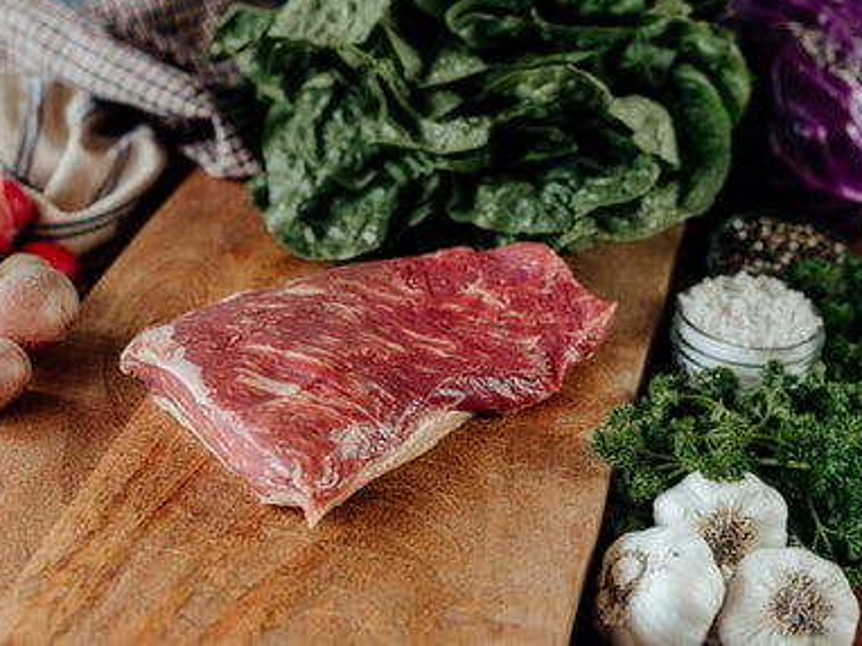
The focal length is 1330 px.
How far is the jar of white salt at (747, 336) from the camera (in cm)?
69.6
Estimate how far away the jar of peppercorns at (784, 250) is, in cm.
79.6
